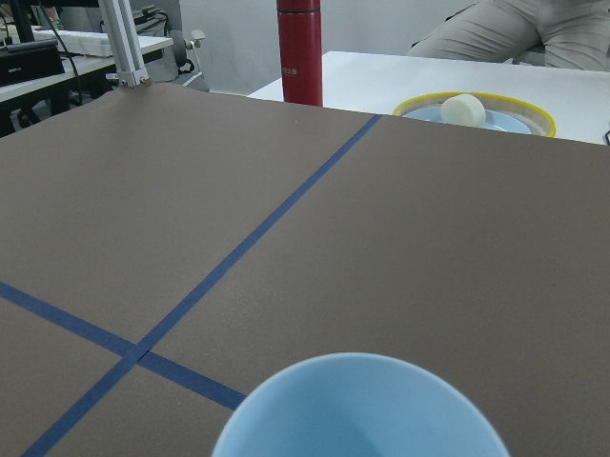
Query: Give a pixel on the yellow-rimmed bowl, and its distance along the optical axis in mm.
Result: (528,111), 648 mm
Query: what depth is pixel (92,215) at
(Unit: mm)
Result: 384 mm
Query: Kindly provide the distance between pixel (175,107) and pixel (537,388). (Unit: mm)
Result: 539 mm
